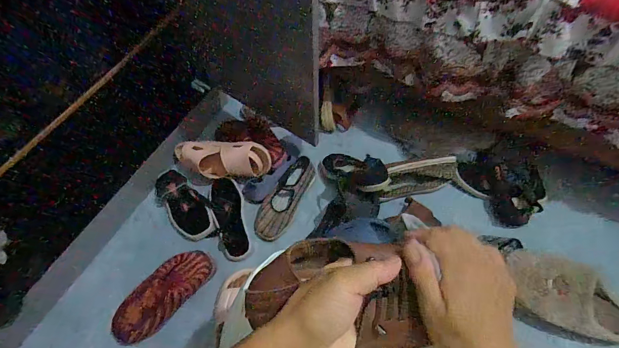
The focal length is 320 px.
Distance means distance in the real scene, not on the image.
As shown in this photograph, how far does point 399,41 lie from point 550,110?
345 millimetres

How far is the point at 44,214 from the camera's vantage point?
0.643m

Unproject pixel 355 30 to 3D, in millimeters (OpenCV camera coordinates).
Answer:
(105, -331, 737)

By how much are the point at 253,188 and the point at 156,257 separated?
11.62 inches

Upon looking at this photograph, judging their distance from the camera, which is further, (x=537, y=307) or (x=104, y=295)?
(x=104, y=295)

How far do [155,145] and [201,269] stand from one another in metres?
0.344

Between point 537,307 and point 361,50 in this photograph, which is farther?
point 361,50

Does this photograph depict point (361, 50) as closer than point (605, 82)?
No

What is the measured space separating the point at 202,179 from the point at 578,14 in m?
0.843

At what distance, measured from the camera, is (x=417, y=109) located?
0.796 metres

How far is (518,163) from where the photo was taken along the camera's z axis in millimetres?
758

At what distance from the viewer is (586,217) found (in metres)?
0.799

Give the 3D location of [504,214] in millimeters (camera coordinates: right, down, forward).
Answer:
(480, 99, 786)

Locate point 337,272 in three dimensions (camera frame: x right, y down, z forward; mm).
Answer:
(22, 78, 253)

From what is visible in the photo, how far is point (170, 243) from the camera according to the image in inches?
32.19

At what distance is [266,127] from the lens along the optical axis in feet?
2.987

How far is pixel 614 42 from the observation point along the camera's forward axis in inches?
20.98

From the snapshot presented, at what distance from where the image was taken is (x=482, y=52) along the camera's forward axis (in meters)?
0.635

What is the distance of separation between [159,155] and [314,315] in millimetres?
733

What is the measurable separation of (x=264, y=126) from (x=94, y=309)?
23.64 inches

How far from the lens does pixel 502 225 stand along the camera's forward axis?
2.600 feet

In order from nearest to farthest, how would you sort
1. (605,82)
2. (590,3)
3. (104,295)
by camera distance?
1. (590,3)
2. (605,82)
3. (104,295)

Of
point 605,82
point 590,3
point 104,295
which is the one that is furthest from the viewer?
point 104,295
